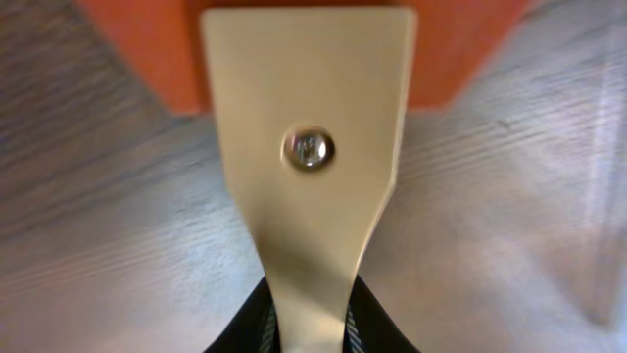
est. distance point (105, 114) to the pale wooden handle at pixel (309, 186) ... 5.4 cm.
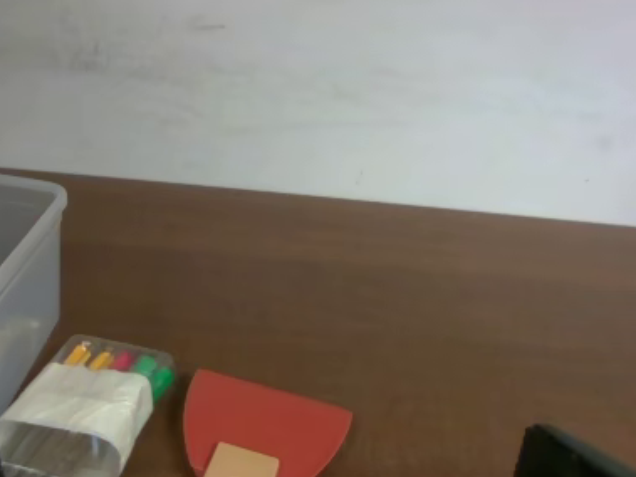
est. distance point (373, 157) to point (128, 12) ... 30.0 cm.
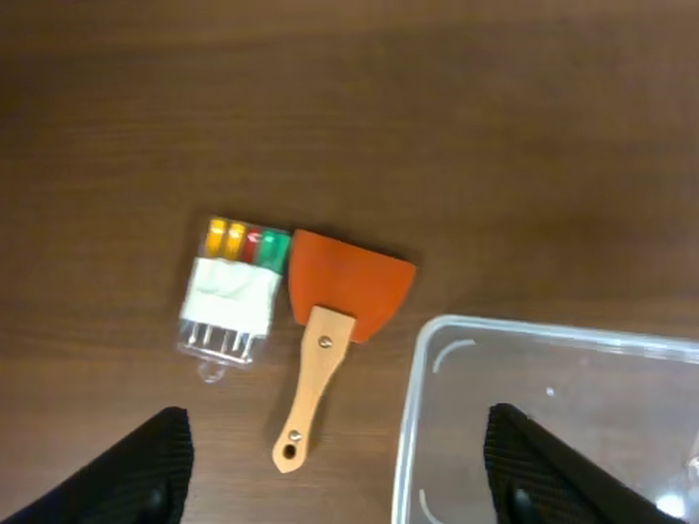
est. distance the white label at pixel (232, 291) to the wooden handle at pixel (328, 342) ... 8.4 cm.
